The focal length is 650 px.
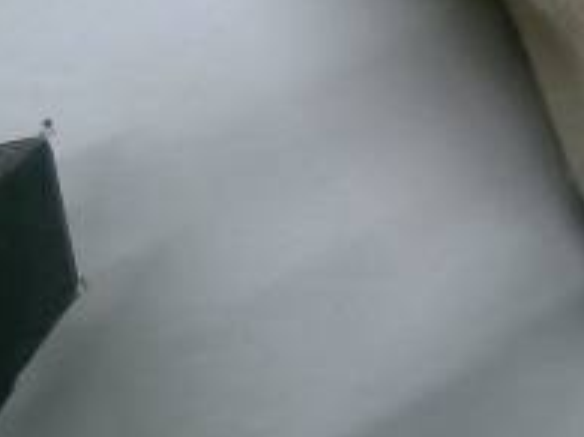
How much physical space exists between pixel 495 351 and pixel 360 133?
4.4 centimetres

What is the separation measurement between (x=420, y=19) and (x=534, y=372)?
0.221 feet

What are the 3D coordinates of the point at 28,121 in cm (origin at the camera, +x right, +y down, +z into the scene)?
(-4.4, -1.6, 11.4)

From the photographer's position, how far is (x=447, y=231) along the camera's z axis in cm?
10.9

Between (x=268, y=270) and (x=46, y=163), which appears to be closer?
(x=46, y=163)

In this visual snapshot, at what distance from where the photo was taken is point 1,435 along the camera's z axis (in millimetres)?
100

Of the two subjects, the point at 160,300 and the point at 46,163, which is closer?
the point at 46,163

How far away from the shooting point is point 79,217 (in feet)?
0.36

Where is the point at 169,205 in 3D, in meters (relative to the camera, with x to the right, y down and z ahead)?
(-0.020, -0.002, 0.110)

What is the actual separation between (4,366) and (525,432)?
74 mm

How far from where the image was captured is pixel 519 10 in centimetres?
11.1

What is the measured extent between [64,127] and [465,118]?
0.228 feet

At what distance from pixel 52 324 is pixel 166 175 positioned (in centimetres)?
3.6

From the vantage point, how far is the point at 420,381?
0.333 feet

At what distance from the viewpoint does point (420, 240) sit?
0.355 ft

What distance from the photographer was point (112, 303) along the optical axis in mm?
105

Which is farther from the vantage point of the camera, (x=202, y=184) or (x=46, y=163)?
(x=202, y=184)

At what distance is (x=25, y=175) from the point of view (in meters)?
0.08

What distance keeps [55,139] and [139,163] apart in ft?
0.05

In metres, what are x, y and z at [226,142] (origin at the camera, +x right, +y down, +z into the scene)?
(-0.011, -0.013, 0.113)

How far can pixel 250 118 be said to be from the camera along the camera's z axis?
11.4 centimetres
